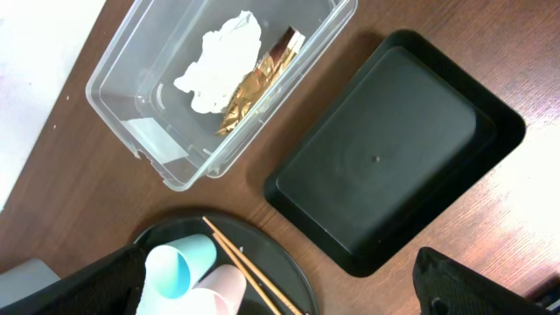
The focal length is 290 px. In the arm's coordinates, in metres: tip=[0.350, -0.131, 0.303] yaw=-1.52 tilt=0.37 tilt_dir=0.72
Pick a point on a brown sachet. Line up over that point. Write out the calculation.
Brown sachet: pixel (259, 80)
Spot straight below the gripper: (332, 151)
Offset right in the image ≈ -0.094 m
Offset up in the image ≈ 0.097 m
Image right, in the arm's axes = (cos(yaw), sin(yaw)) = (cos(-1.52), sin(-1.52)) = (0.051, -0.999)
Image up, in the arm's axes = (-sin(yaw), cos(yaw)) = (0.999, 0.051)
Move = offset right × image right + offset up × image up = -0.094 × (0.051, -0.999) + 0.097 × (0.999, 0.051) = (0.092, 0.099) m
Goal = tip + move = (0.350, -0.131) + (0.092, 0.099) = (0.442, -0.032) m
Length of the move = √(0.092² + 0.099²) = 0.135 m
Lined up to begin with (within 0.02 m)? 0.135 ≥ 0.02, so no
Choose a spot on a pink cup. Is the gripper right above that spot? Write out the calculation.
Pink cup: pixel (214, 297)
Spot straight below the gripper: (332, 151)
Offset right in the image ≈ -0.158 m
Offset up in the image ≈ -0.212 m
Image right, in the arm's axes = (cos(yaw), sin(yaw)) = (cos(-1.52), sin(-1.52)) = (0.051, -0.999)
Image up, in the arm's axes = (-sin(yaw), cos(yaw)) = (0.999, 0.051)
Move = offset right × image right + offset up × image up = -0.158 × (0.051, -0.999) + (-0.212) × (0.999, 0.051) = (-0.220, 0.147) m
Goal = tip + move = (0.350, -0.131) + (-0.220, 0.147) = (0.130, 0.016) m
Length of the move = √((-0.220)² + 0.147²) = 0.265 m
Lined up (within 0.02 m)? 0.265 ≥ 0.02, so no
